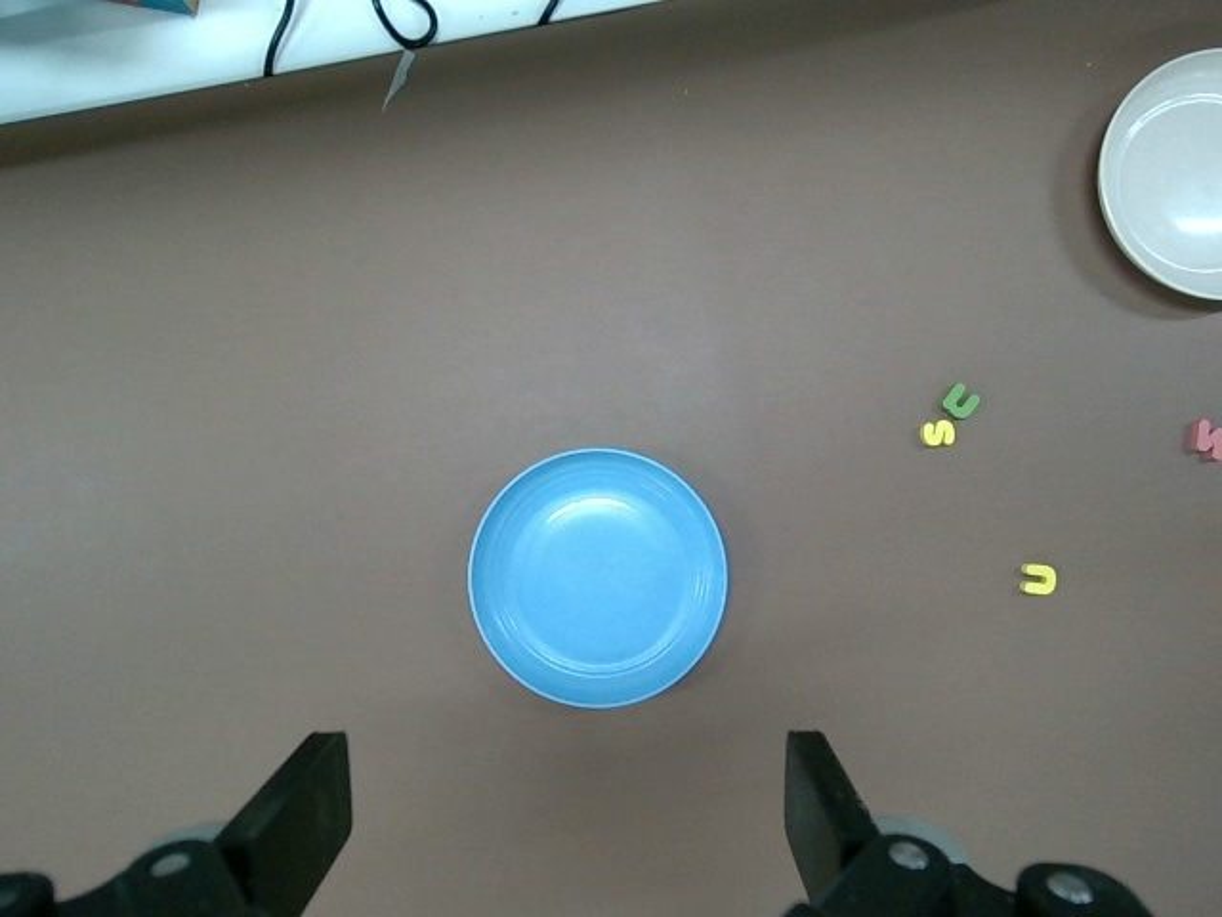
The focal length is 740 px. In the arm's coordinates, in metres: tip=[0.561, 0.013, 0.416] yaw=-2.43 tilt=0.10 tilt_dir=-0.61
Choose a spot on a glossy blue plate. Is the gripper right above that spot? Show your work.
Glossy blue plate: at (600, 575)
Spot straight below the gripper: (618, 548)
Error right in the image ~ -0.014 m
Error up in the image ~ -0.021 m
Image right, in the arm's axes = (cos(yaw), sin(yaw)) = (cos(-2.43), sin(-2.43)) = (-0.757, -0.653)
Image up, in the arm's axes = (-sin(yaw), cos(yaw)) = (0.653, -0.757)
Move = error right * image right + error up * image up = -0.014 * (-0.757, -0.653) + (-0.021) * (0.653, -0.757) = (-0.003, 0.025) m
Goal = tip + move = (0.561, 0.013) + (-0.003, 0.025) = (0.558, 0.038) m
Distance to move = sqrt((-0.003)**2 + 0.025**2) = 0.025 m
Lined up (within 0.02 m)? 0.025 >= 0.02, so no
